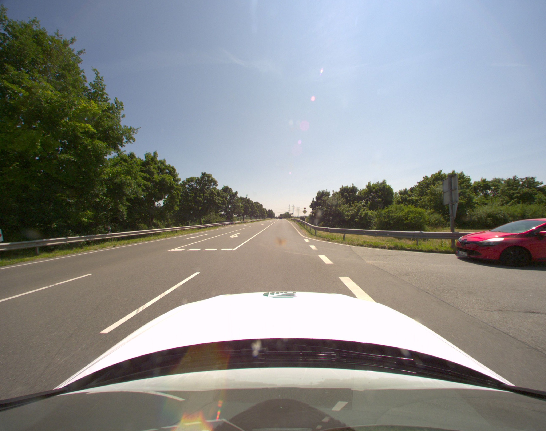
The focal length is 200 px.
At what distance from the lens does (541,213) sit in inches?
1138

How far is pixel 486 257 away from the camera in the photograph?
6286 mm

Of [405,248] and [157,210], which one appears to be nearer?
[405,248]

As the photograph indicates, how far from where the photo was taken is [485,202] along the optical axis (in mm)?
40634

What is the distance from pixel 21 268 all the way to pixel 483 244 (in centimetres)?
1487

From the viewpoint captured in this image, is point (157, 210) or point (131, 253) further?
point (157, 210)

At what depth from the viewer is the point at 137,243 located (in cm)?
1344

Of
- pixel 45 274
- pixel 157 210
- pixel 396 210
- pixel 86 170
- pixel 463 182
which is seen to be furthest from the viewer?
pixel 463 182

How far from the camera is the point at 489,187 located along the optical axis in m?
45.1

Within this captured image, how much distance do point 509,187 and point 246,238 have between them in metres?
52.7

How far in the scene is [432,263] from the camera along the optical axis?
6444mm

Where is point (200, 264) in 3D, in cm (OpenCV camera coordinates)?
(-249, 162, 664)

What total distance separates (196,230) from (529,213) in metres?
45.6

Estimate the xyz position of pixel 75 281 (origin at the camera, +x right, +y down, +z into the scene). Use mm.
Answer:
(-5109, 1682, 5190)

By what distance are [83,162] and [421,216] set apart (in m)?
32.8

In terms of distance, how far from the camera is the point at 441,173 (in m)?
40.5

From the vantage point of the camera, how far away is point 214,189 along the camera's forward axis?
3452 centimetres

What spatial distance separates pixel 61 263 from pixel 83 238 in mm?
4858

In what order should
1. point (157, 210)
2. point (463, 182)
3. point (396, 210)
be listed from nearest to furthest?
point (157, 210)
point (396, 210)
point (463, 182)

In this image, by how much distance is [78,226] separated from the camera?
46.4 ft

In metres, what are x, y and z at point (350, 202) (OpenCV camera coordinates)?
(14.01, -2.20, 38.96)

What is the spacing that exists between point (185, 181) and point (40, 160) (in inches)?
885
